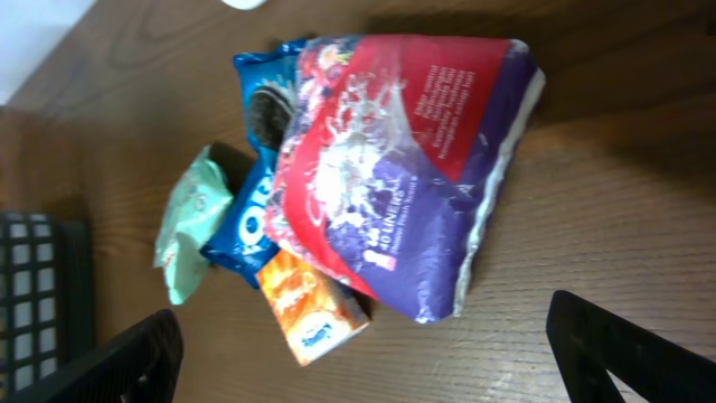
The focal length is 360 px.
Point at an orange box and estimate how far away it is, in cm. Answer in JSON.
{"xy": [319, 314], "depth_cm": 22.4}
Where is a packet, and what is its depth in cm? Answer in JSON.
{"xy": [416, 102], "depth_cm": 15.8}
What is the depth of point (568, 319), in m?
0.085
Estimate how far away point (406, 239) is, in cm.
16.2
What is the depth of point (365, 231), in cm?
17.0
